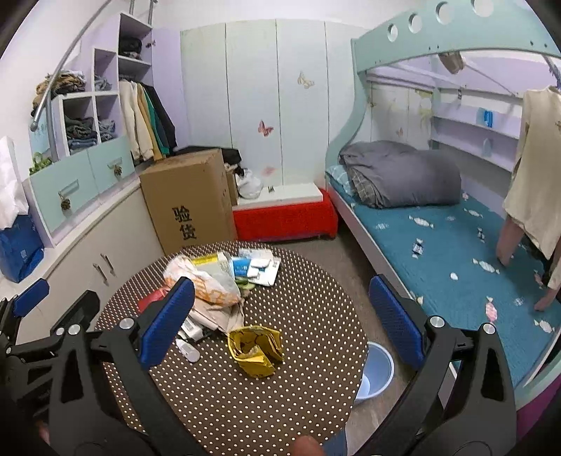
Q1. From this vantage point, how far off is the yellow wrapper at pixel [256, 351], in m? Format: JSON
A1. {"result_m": 0.226}

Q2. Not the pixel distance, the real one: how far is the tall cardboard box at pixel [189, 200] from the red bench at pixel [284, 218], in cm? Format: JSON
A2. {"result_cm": 73.3}

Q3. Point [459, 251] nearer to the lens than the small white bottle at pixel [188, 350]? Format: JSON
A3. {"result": false}

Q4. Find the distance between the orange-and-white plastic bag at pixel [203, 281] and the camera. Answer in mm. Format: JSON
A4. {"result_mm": 326}

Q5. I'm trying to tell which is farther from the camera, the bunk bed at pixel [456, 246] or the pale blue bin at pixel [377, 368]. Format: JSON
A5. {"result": "bunk bed"}

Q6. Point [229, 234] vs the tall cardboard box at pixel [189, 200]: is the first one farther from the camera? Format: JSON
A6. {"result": true}

